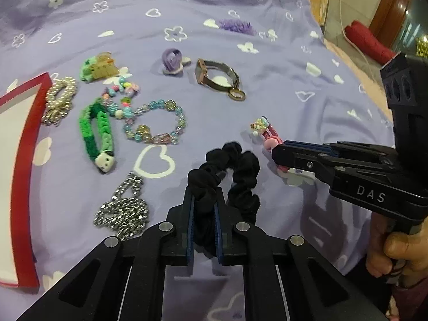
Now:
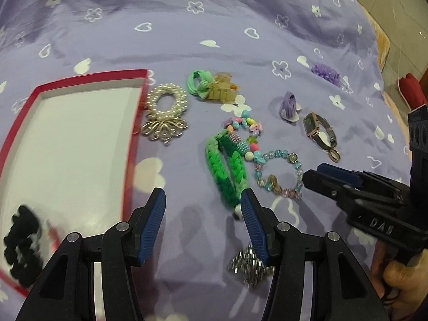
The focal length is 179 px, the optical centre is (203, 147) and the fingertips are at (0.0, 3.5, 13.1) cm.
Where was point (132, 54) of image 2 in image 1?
[45, 64]
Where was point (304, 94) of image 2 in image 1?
[200, 48]
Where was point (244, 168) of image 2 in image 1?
[110, 125]
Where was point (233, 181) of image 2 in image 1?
[98, 138]
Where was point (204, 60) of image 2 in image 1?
[96, 49]
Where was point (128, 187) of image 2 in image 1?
[26, 166]
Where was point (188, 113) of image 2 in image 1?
[76, 95]
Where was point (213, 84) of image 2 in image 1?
[93, 64]
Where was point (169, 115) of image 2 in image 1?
[59, 101]
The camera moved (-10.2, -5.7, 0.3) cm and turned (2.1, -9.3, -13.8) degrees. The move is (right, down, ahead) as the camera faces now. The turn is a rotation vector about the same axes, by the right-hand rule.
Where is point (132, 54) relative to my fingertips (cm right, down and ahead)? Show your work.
In image 1: (45, 64)
Lens distortion: too large to triangulate
Estimated depth ≈ 26.5 cm
Right of the camera ≈ -12.3 cm
Down from the camera ≈ -16.3 cm
From the fingertips = (right, down, depth) − fingertips = (-12.3, -16.3, 26.5) − (0.0, 3.5, 13.1) = (-12.3, -19.8, 13.4) cm
Would the fingertips close on that exact spot? no
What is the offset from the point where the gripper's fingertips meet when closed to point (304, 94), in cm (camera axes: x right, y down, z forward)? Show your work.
In image 1: (200, 48)
Lens distortion: too large to triangulate
Estimated depth ≈ 27.4 cm
Right of the camera ≈ 18.3 cm
Down from the camera ≈ -9.6 cm
From the fingertips = (right, down, depth) − fingertips = (18.3, -9.6, 27.4) − (0.0, 3.5, 13.1) = (18.3, -13.1, 14.3) cm
Would the fingertips close on that exact spot? no
